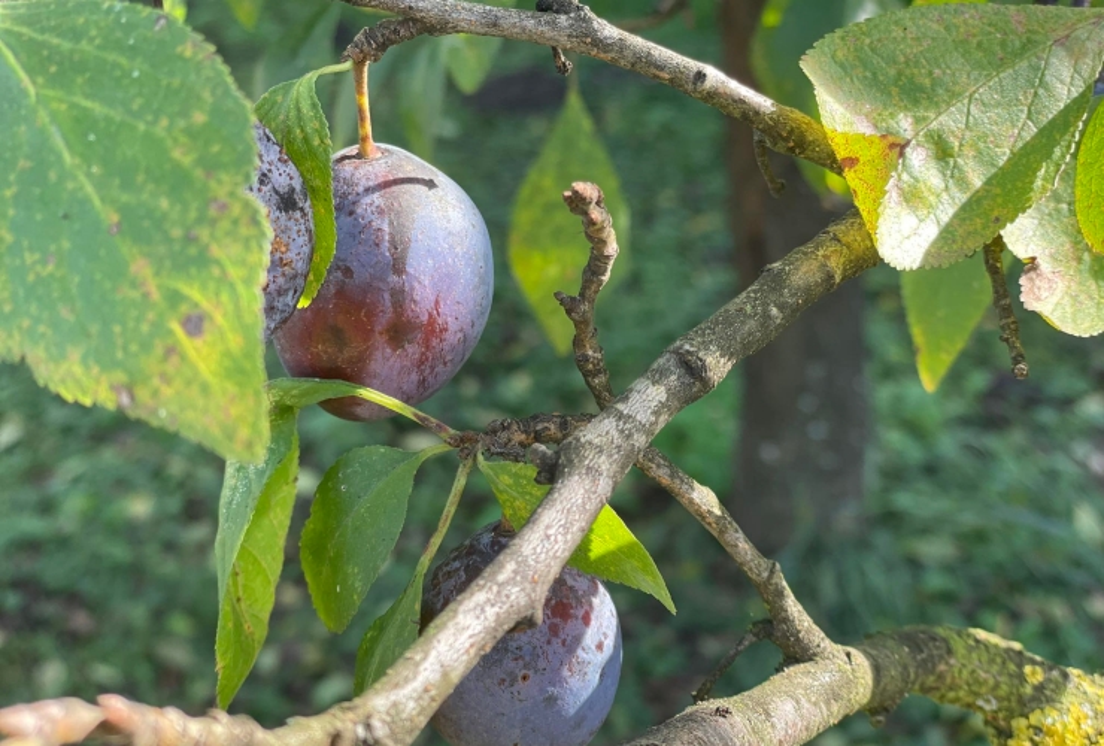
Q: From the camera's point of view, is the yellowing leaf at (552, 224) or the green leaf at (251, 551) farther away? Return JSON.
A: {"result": "yellowing leaf"}
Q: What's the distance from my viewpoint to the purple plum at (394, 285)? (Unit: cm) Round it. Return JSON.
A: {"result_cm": 26}
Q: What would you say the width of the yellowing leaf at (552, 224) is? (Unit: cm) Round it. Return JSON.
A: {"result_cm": 3}
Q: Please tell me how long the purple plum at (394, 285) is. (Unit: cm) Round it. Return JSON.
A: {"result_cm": 4}
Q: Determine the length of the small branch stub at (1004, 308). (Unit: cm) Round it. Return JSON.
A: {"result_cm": 2}
